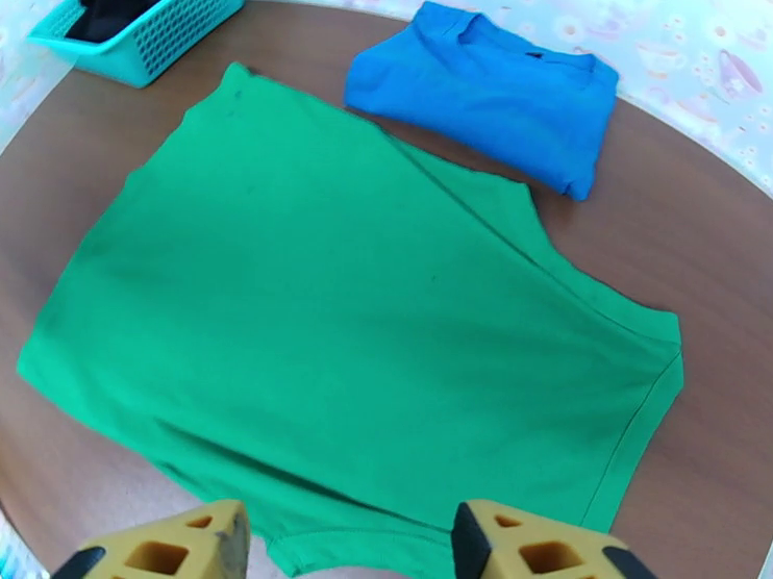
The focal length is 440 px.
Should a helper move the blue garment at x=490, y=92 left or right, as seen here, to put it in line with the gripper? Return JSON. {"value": "left"}
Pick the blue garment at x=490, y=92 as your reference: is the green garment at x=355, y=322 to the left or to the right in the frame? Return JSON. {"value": "left"}
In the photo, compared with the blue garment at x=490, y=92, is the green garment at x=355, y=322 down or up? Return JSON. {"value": "down"}
